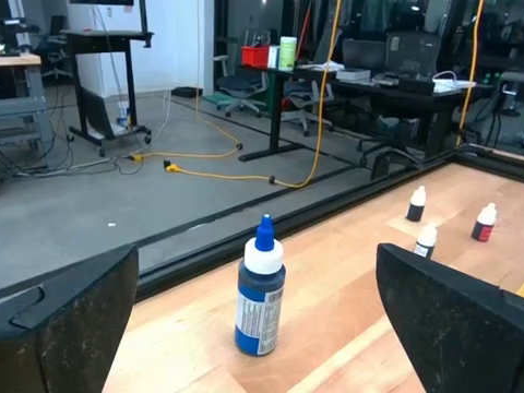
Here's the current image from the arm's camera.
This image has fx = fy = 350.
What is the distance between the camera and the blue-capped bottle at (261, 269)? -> 24.4 cm.
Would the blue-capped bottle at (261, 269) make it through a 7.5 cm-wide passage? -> Yes.
